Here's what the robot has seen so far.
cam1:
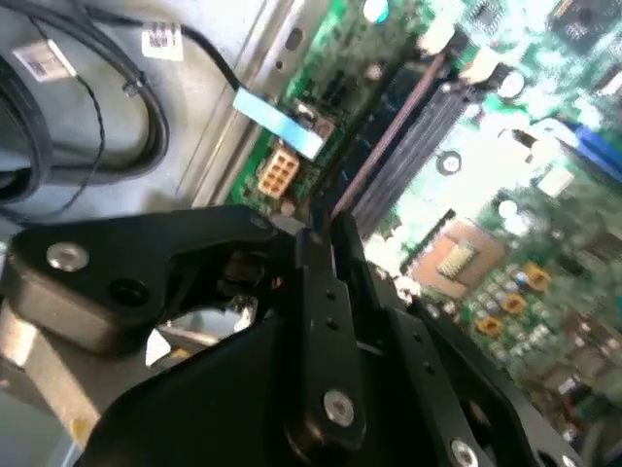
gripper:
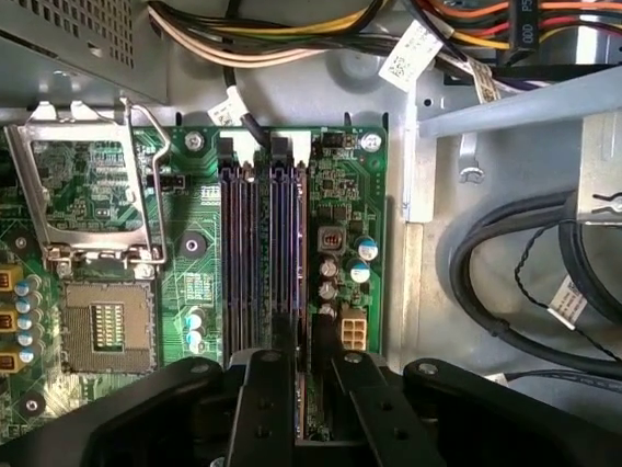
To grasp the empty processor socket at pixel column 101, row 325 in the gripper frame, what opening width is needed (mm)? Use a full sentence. In reality, the empty processor socket at pixel column 101, row 325 in the gripper frame is 39 mm wide.
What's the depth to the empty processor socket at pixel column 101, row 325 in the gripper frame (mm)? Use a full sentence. The distance from the camera to the empty processor socket at pixel column 101, row 325 in the gripper frame is 188 mm.
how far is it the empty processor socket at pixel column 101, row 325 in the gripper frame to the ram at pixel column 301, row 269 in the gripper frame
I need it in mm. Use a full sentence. The direct distance between the empty processor socket at pixel column 101, row 325 in the gripper frame and the ram at pixel column 301, row 269 in the gripper frame works out to 93 mm.
